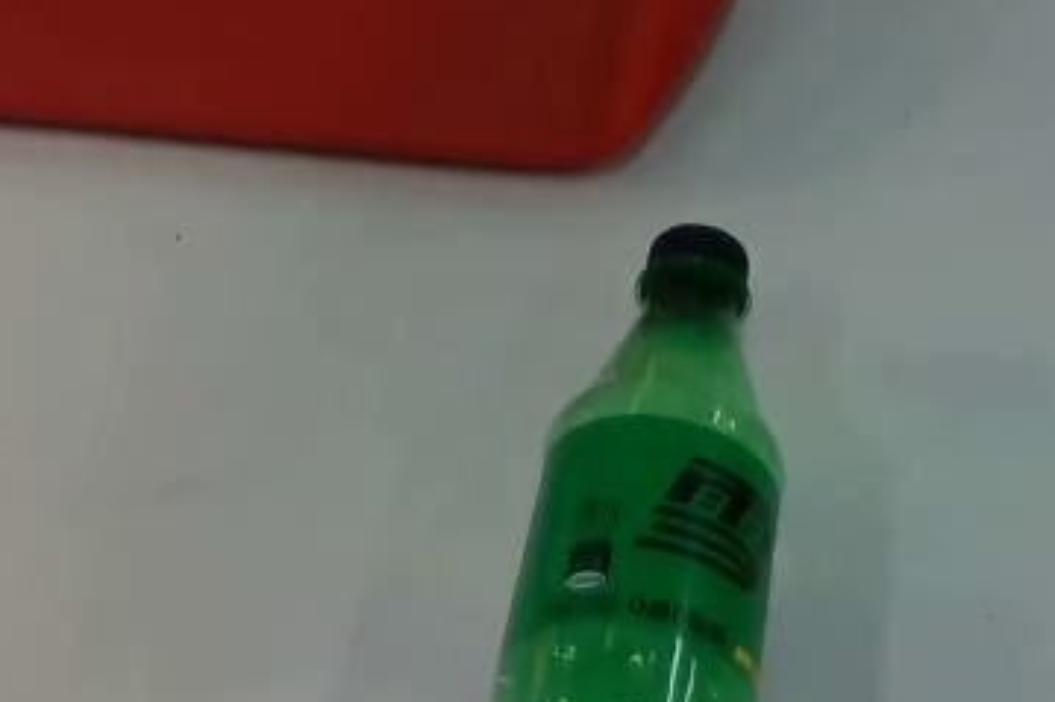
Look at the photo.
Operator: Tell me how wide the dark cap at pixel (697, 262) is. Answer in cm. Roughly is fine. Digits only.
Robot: 3
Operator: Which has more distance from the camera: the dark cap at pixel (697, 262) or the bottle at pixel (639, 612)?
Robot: dark cap
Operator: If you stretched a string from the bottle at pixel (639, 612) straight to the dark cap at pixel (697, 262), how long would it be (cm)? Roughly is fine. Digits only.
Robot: 12
